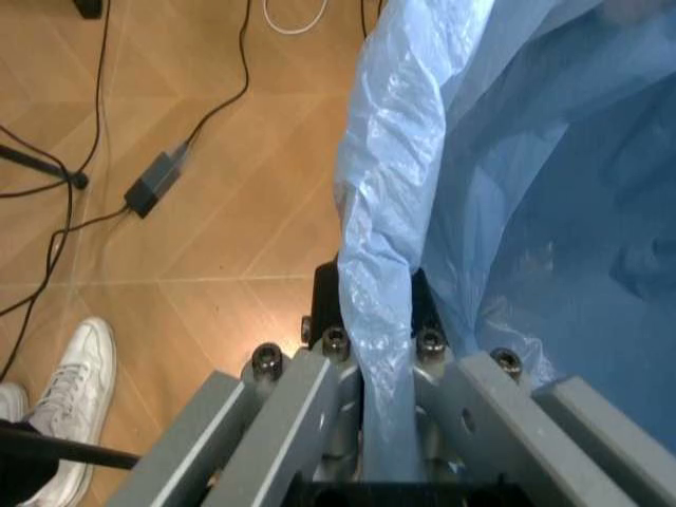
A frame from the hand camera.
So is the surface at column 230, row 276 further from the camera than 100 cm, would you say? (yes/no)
no
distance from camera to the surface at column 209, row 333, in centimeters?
It's roughly 74.4 cm from the lens.
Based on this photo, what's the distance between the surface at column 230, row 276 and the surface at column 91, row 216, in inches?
About 14.4 in apart.
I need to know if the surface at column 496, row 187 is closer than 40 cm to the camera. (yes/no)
yes
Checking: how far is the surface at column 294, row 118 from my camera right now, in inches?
35.4 in or so.
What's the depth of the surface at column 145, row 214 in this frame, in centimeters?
It's 80.9 cm away.
